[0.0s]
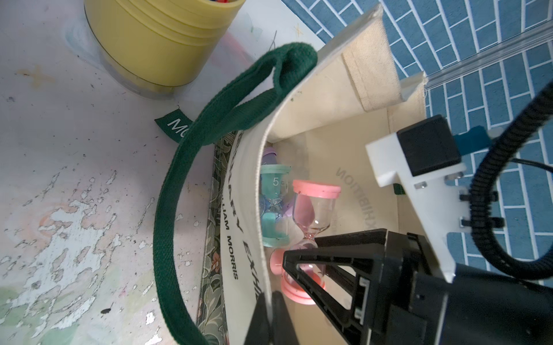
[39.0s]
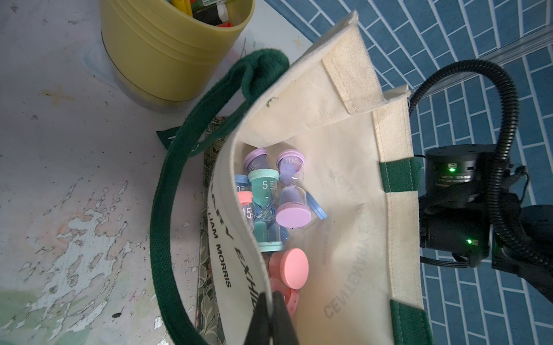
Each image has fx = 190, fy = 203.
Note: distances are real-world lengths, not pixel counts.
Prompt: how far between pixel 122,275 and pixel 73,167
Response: 4.8 inches

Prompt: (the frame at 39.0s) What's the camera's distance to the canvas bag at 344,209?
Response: 10.4 inches

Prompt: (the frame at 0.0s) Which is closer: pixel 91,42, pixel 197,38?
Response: Pixel 197,38

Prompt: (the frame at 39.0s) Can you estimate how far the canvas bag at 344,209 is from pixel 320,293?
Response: 4.3 inches

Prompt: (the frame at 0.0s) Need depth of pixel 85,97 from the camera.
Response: 8.2 inches

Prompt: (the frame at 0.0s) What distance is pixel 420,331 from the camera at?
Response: 3.7 inches

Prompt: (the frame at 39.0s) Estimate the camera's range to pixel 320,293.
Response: 10.1 inches

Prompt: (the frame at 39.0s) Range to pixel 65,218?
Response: 7.7 inches

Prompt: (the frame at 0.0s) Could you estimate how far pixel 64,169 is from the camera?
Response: 7.6 inches

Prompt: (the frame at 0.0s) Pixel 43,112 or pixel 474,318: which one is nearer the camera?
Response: Pixel 474,318

